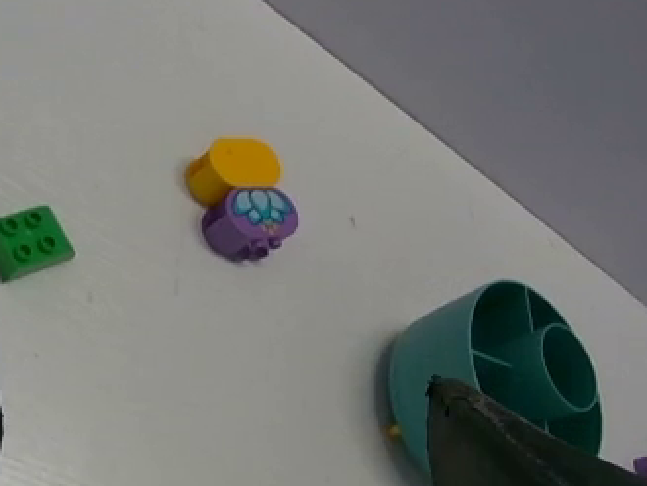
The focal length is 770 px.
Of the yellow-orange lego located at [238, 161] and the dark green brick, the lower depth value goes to the dark green brick.
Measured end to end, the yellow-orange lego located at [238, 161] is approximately 7 cm.
